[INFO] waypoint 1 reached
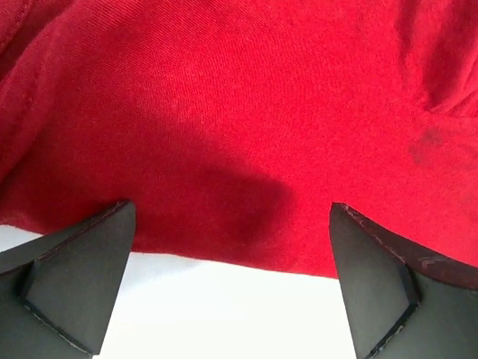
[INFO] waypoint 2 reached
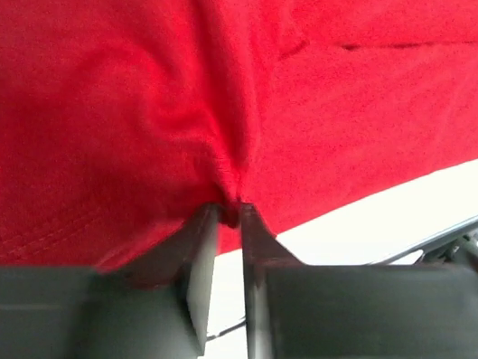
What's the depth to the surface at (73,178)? 12.6cm
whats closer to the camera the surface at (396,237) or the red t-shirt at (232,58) The red t-shirt at (232,58)
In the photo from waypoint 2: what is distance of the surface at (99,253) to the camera 14.7cm
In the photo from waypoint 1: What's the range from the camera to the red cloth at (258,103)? 14.1cm
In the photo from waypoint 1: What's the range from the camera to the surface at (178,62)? 12.3cm
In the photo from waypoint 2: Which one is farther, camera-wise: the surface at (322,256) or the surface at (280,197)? The surface at (322,256)
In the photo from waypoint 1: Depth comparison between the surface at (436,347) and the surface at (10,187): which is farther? The surface at (10,187)
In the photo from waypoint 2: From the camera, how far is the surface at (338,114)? 19.1cm
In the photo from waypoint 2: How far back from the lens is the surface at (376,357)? 3.0cm
